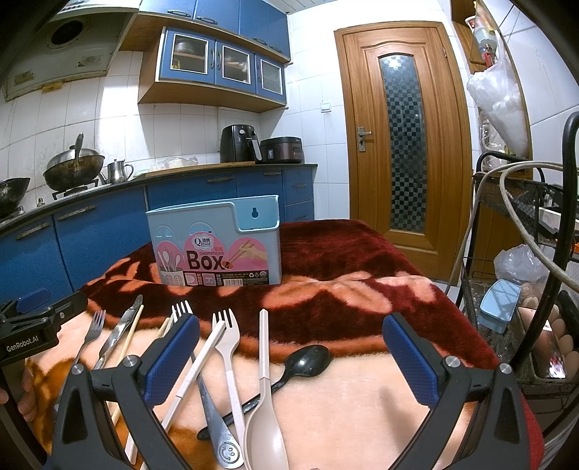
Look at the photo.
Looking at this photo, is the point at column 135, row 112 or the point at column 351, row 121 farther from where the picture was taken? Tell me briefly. The point at column 351, row 121.
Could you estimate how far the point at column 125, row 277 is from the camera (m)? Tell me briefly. Estimated at 0.341 meters.
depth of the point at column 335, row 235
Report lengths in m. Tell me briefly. Roughly 0.445 meters.
